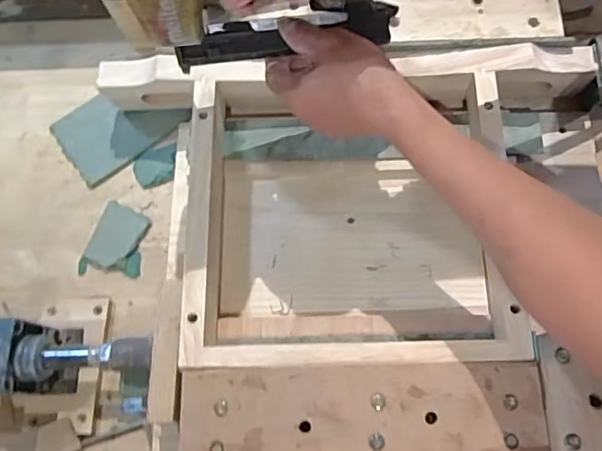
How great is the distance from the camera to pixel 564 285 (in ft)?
1.027

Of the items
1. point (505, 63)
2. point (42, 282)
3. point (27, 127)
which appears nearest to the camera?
point (505, 63)

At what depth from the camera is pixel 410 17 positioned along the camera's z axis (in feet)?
1.754

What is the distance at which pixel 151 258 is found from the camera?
55.8cm

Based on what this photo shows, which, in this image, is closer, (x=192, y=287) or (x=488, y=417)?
(x=488, y=417)

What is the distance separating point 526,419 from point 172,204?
1.247ft

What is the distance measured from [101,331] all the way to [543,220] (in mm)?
407

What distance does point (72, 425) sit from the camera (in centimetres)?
50.2

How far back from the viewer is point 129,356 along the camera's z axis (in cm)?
46.8

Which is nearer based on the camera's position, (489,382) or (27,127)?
(489,382)

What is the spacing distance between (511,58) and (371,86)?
198 mm

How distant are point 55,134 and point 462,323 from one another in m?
0.468

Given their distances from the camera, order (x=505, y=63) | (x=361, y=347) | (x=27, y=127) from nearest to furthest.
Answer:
(x=361, y=347)
(x=505, y=63)
(x=27, y=127)

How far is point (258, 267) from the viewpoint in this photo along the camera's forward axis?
529mm

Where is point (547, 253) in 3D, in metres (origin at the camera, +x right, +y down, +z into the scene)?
(0.153, 0.018, 0.326)

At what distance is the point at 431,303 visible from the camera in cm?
49.6

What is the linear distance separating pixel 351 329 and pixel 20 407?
12.27 inches

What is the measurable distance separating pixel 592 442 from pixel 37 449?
465 mm

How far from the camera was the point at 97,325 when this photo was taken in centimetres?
53.2

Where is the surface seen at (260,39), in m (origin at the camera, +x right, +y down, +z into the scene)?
(-0.034, -0.160, 0.470)

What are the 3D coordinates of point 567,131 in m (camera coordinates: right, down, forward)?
(0.277, -0.098, 0.543)

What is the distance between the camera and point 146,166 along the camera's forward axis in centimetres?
58.6

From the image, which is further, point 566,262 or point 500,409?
point 500,409
